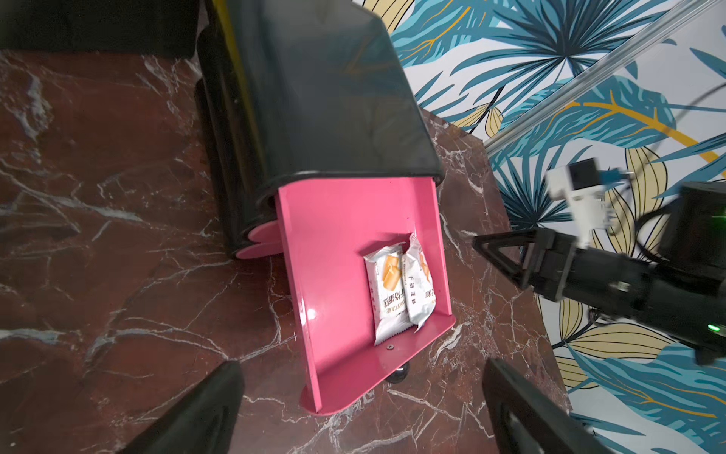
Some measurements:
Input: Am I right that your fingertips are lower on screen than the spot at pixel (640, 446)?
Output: No.
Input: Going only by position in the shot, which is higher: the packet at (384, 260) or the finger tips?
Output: In the shot, the packet at (384, 260) appears higher than the finger tips.
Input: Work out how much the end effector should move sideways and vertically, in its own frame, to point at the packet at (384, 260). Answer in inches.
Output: It's 0.8 inches to the right and 1.9 inches down.
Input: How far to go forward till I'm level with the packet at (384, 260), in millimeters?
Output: 140 millimeters in the pointing direction.
